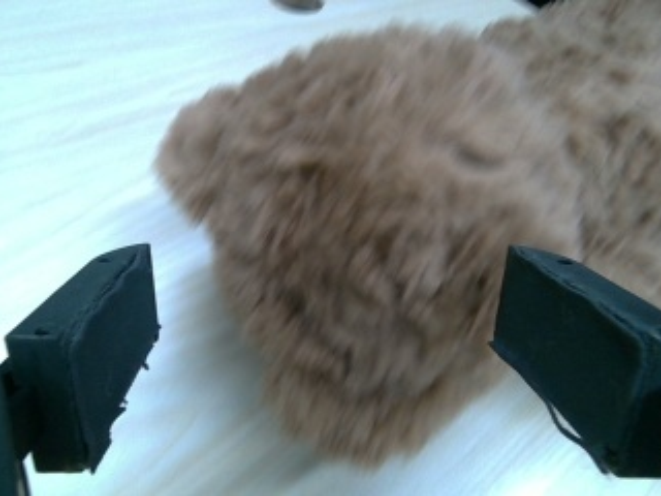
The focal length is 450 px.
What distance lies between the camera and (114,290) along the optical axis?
7.7cm

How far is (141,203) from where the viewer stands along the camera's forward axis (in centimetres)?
23.2

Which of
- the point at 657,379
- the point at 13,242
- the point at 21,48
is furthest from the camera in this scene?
the point at 21,48

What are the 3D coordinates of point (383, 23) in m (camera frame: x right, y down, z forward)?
(0.048, -0.207, 0.417)

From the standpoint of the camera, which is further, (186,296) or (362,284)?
(186,296)

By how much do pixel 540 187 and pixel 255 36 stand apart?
298 mm

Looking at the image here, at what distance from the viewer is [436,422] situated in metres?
0.147

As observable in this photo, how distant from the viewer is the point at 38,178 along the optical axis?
22.5cm

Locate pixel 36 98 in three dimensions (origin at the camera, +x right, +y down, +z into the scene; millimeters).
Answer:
(-184, -94, 260)

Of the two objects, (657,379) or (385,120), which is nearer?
(657,379)

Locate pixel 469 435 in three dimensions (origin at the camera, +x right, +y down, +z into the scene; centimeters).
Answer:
(6.0, 8.1, 20.1)

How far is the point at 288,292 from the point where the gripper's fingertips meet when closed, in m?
0.022

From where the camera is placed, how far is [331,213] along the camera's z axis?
0.391ft

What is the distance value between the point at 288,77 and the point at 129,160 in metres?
0.143

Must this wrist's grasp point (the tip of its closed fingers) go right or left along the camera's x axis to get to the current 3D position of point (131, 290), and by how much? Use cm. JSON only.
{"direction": "left", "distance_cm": 3.8}

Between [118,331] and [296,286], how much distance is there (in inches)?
2.28

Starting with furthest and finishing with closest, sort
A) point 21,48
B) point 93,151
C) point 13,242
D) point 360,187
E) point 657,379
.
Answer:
point 21,48, point 93,151, point 13,242, point 360,187, point 657,379

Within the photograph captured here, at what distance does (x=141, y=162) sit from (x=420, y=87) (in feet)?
0.574

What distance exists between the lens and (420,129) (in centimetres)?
12.8

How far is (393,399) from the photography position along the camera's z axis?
13.8 centimetres

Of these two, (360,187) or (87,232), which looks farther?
(87,232)

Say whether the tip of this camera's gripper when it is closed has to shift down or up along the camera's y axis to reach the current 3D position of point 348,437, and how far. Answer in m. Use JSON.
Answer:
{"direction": "down", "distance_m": 0.053}

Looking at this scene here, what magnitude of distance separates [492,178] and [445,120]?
2.3 centimetres

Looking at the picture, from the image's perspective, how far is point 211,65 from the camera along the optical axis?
320mm

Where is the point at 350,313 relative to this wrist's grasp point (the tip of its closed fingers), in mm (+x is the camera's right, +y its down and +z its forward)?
(6, 11, 11)

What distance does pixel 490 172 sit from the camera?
0.408 feet

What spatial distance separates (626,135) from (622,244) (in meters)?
0.040
